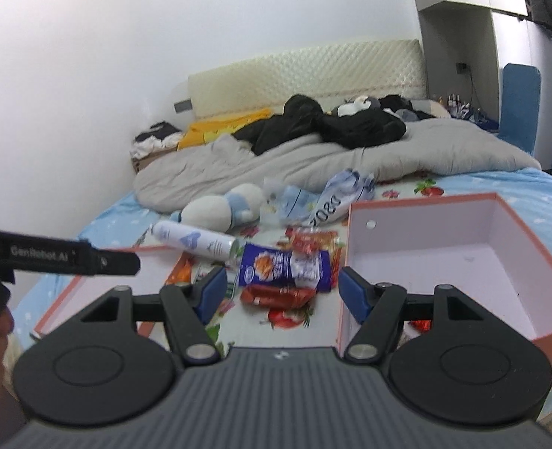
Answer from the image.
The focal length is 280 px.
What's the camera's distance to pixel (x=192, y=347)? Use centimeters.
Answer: Approximately 6.0 centimeters.
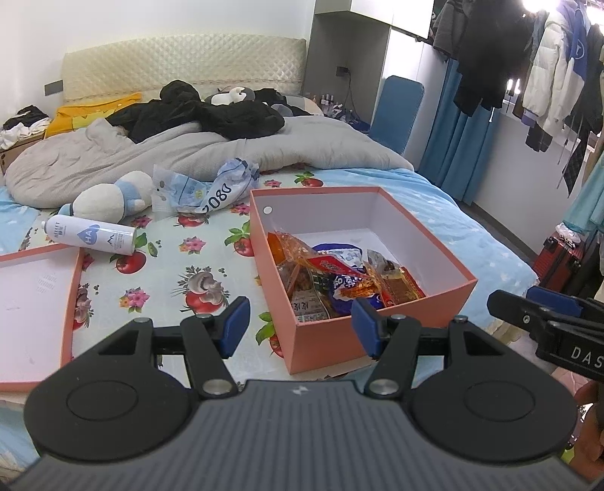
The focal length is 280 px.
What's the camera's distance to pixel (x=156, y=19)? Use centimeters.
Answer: Approximately 128.8 centimeters.
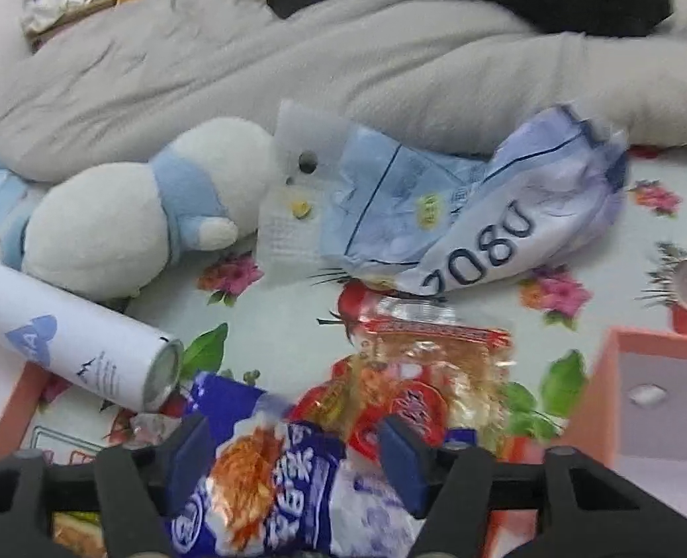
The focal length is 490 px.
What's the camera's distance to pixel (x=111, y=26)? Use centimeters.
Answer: Approximately 89.5 centimeters.
